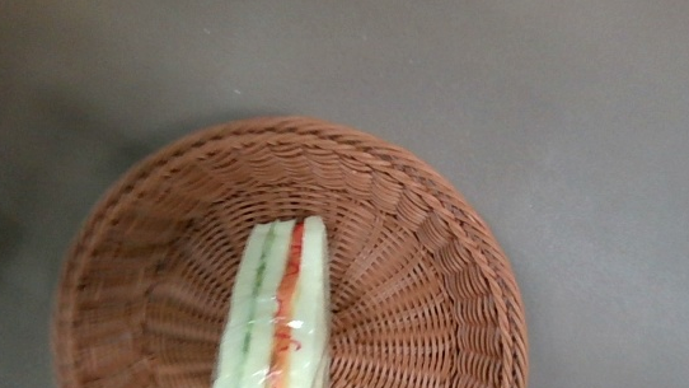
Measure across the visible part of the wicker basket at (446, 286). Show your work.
True span ≈ 28.8 cm
Opposite edges: (54, 342), (526, 342)
Span in the image = 526 − 54 = 472 px
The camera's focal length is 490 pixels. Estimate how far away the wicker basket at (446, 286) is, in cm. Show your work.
Distance = focal length × true span / span in the image = 490 × 28.8 / 472 = 29.9 cm
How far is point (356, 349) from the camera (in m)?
0.336
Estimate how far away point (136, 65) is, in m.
0.326
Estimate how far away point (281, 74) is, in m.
0.324
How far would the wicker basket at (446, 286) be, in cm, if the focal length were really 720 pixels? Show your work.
Distance = focal length × true span / span in the image = 720 × 28.8 / 472 = 43.9 cm
